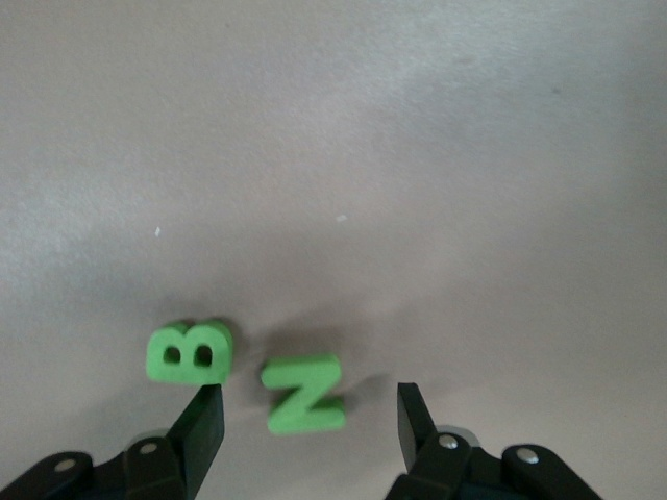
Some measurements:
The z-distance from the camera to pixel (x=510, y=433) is 0.178 metres.
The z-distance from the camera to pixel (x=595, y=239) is 0.163 metres.
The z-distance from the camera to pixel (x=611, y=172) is 0.159 metres.
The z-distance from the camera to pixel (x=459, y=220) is 0.159 metres.
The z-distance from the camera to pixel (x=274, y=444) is 0.174 metres.
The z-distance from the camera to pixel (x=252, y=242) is 0.157 metres.
